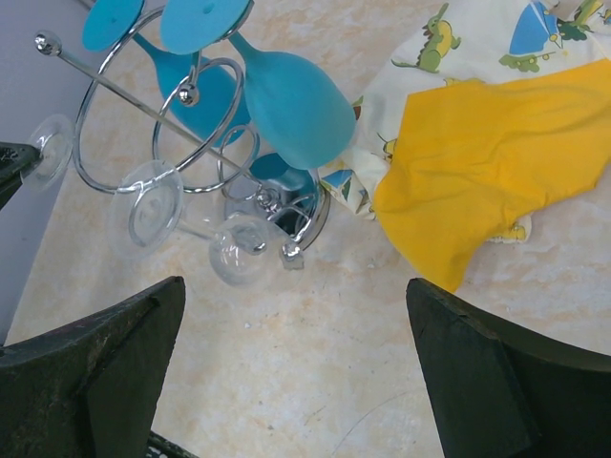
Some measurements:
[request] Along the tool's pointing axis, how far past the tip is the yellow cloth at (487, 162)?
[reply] About 0.197 metres
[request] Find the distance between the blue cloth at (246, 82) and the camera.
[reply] No blue cloth visible
